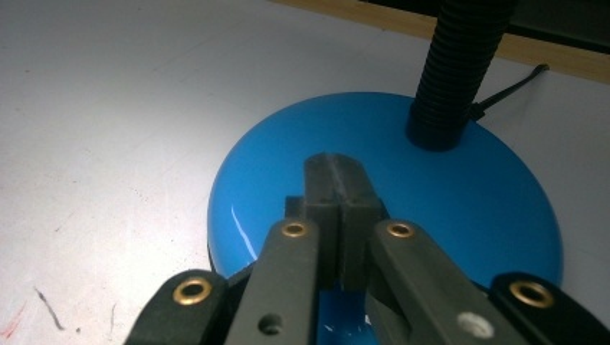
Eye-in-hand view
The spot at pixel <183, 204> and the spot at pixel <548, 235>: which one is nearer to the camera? the spot at pixel <548, 235>
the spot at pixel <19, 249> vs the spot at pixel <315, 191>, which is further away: the spot at pixel <19, 249>
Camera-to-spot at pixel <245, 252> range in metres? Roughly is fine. approximately 0.11 meters
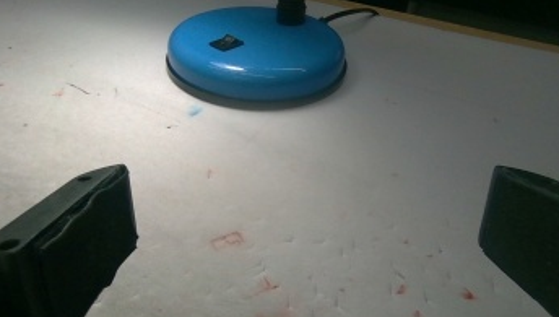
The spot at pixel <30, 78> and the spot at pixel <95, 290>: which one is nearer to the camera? the spot at pixel <95, 290>
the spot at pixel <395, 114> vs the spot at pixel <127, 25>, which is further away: the spot at pixel <127, 25>
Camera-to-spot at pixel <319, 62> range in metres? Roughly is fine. approximately 0.25 meters
